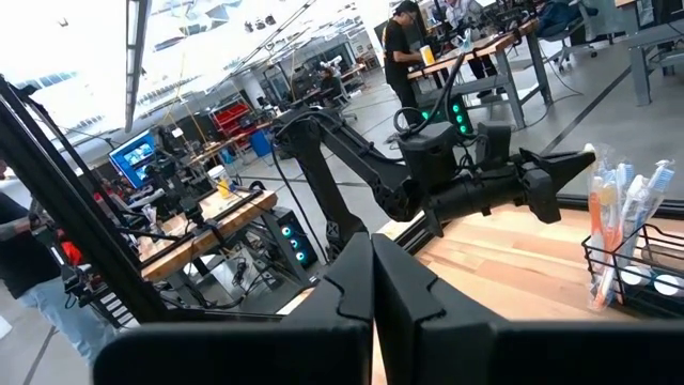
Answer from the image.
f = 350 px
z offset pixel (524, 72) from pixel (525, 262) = 3.26 meters
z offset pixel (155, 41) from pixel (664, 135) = 2.54 meters
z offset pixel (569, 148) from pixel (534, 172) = 2.19 meters
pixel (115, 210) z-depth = 2.45 meters
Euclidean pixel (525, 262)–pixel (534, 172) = 0.31 meters
